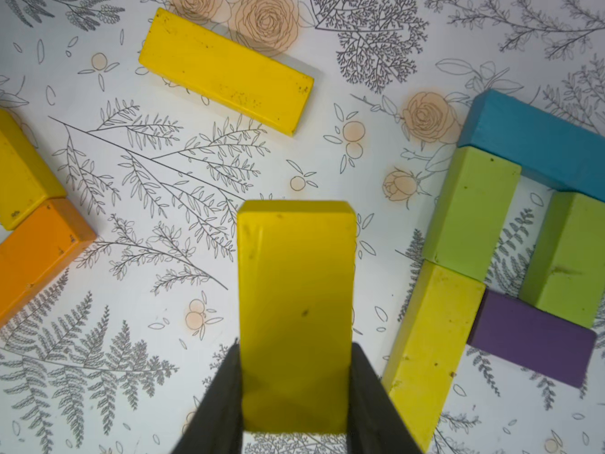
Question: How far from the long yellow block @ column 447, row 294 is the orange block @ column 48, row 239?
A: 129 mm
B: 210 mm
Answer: B

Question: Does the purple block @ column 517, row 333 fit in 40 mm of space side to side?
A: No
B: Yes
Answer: B

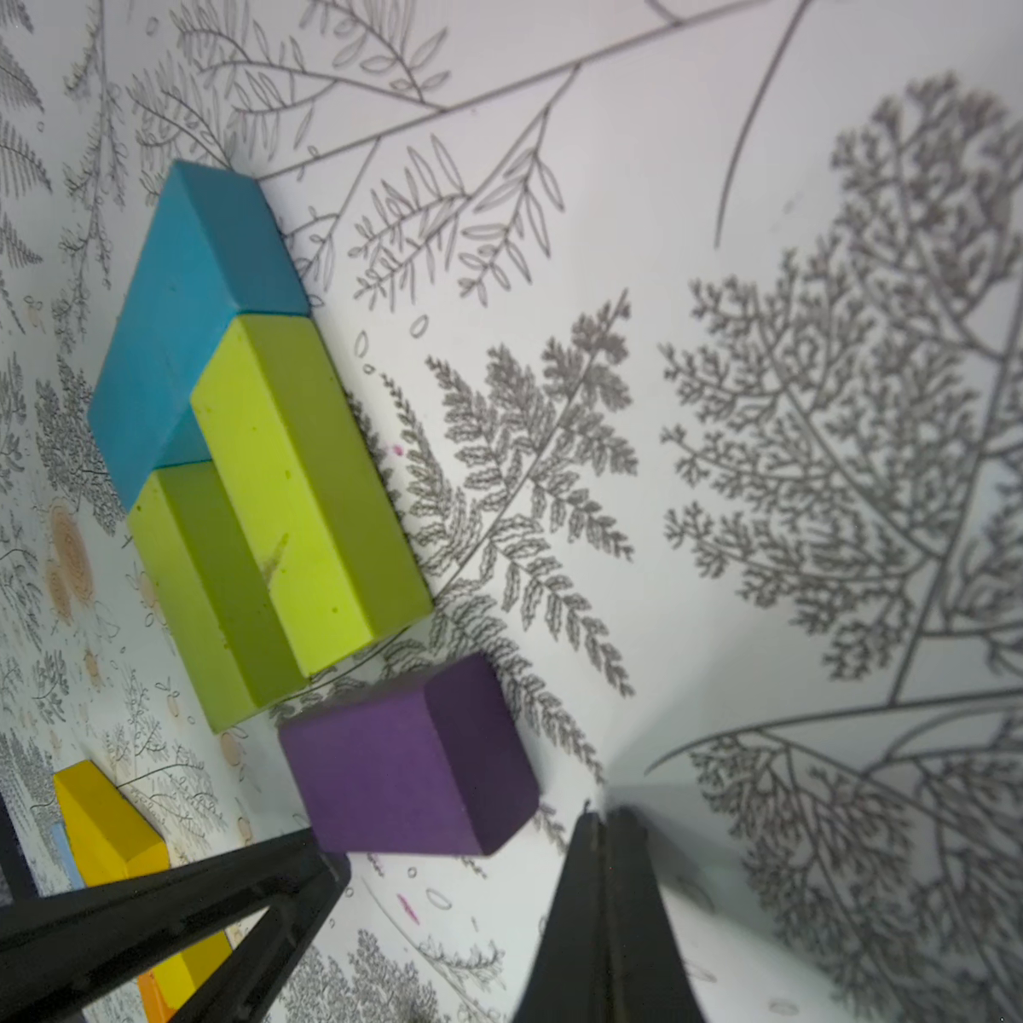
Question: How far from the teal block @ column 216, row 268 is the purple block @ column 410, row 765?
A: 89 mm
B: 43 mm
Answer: A

